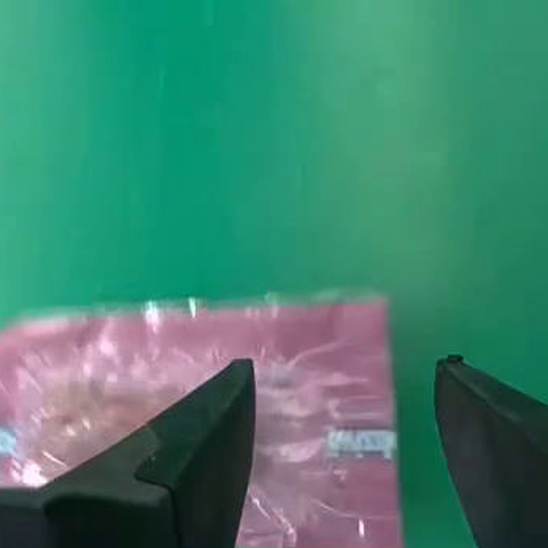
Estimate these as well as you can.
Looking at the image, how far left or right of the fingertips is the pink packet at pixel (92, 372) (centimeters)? 6.8 cm left
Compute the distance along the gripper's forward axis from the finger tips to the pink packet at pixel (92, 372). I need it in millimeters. roughly 31 mm
